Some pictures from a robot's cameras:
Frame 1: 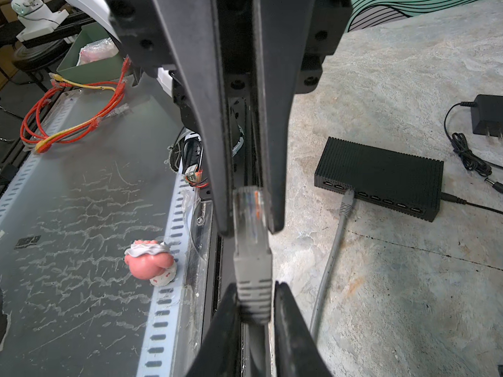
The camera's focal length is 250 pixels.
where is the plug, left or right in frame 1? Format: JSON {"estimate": "right"}
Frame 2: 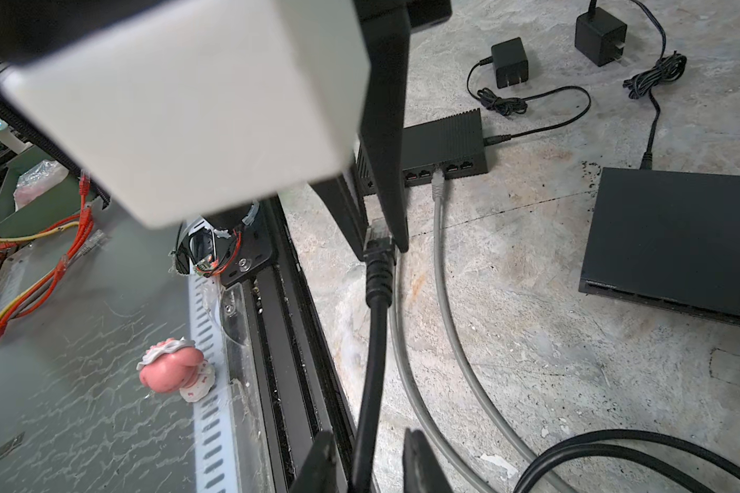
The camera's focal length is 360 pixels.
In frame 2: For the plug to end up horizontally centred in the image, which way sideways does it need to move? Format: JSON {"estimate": "left"}
